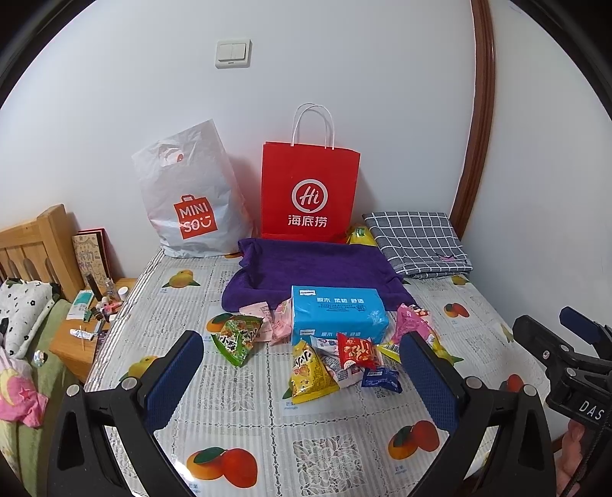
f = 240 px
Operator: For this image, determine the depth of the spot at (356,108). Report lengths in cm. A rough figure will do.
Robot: 52 cm
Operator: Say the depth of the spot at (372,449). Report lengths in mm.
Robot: 215 mm
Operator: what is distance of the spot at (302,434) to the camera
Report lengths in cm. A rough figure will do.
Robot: 23 cm
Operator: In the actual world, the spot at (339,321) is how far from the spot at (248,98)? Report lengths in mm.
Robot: 553 mm
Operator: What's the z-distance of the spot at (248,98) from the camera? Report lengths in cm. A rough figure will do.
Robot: 47 cm
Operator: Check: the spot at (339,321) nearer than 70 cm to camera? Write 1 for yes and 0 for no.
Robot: 1
